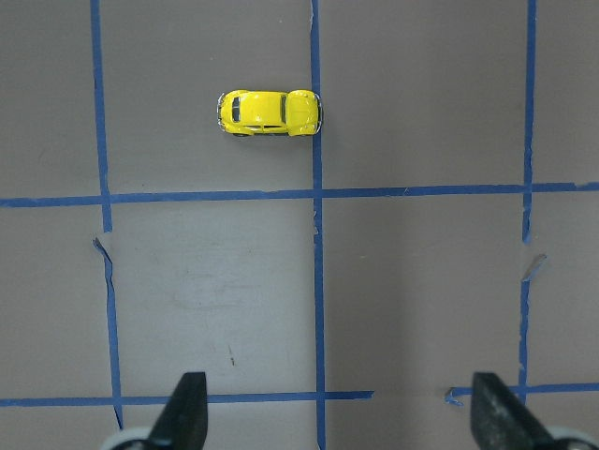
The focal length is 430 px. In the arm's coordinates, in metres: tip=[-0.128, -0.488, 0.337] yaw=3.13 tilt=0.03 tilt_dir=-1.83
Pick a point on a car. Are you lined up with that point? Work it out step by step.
Car: at (270, 112)
Where the gripper would land: (311, 253)
Offset right in the image ≈ -0.042 m
Offset up in the image ≈ 0.153 m
Image right, in the arm's axes = (cos(yaw), sin(yaw)) = (cos(3.13), sin(3.13)) = (-1.000, 0.012)
Image up, in the arm's axes = (-sin(yaw), cos(yaw)) = (-0.012, -1.000)
Move = offset right * image right + offset up * image up = -0.042 * (-1.000, 0.012) + 0.153 * (-0.012, -1.000) = (0.040, -0.154) m
Goal = tip + move = (-0.128, -0.488) + (0.040, -0.154) = (-0.088, -0.642) m
Length of the move = sqrt(0.040^2 + (-0.154)^2) = 0.159 m
Lined up (within 0.02 m)? 0.159 >= 0.02, so no
